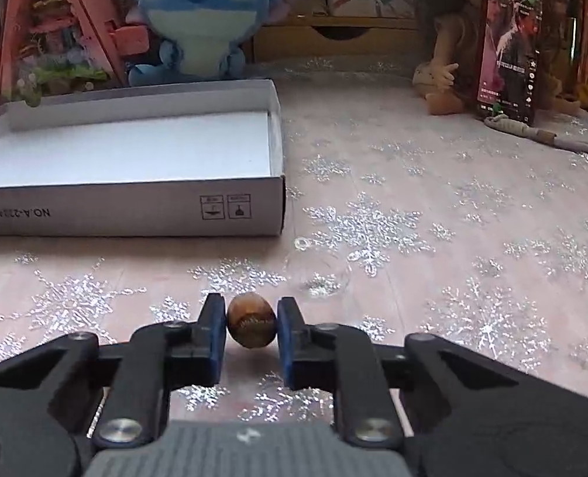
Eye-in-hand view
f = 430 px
what depth is the point at (53, 323) at
(in centimeters) Digits only.
17.3
Estimate the distance between the camera and the point at (265, 358). (in centimeters) Digits only.
16.8
How far back from the lens is the point at (461, 424), in centimeters? Digits only.
5.9
